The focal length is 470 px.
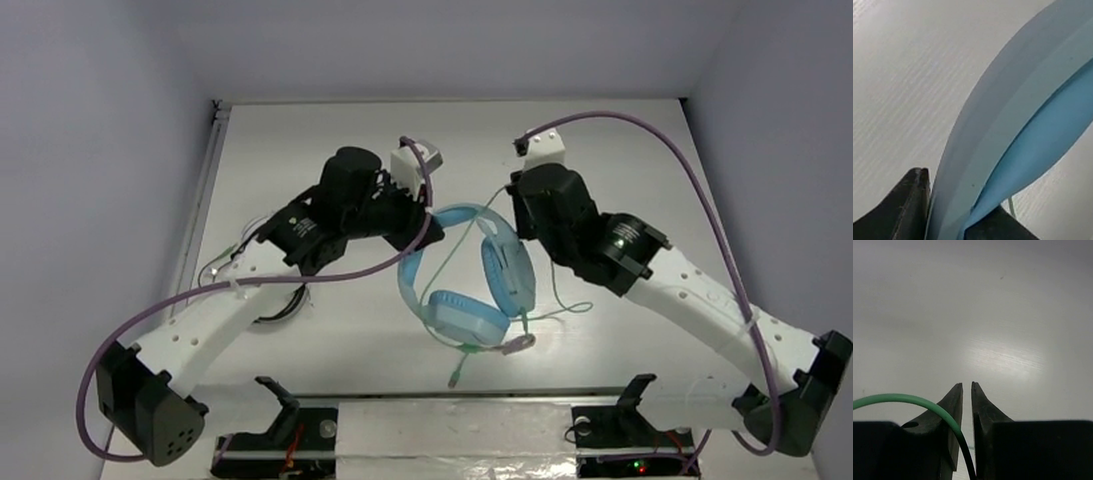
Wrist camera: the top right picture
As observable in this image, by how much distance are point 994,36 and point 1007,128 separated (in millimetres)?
339

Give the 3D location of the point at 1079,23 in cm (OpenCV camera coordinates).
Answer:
(2.1, -1.9, 9.3)

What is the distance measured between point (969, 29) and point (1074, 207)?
0.186 metres

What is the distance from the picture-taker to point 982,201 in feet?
0.331

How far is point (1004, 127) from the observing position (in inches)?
3.76

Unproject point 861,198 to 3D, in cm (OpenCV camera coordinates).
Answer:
(-8.8, 6.2, 36.5)

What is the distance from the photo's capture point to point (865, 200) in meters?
0.366

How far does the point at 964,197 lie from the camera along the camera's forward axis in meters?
0.098

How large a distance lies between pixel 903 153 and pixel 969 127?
28.7 centimetres

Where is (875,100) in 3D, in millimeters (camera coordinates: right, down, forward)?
(-80, -15, 381)

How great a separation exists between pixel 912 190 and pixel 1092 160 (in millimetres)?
344

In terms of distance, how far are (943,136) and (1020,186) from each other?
0.954 ft

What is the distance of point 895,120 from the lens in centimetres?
38.4

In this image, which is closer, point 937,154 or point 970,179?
point 970,179

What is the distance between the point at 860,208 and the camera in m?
0.364

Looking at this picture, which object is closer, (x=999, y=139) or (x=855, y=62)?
(x=999, y=139)

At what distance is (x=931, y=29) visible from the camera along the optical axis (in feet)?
1.333

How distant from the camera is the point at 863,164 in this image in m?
0.370

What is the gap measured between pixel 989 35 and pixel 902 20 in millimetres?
80

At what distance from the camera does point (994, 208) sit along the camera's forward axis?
104 millimetres
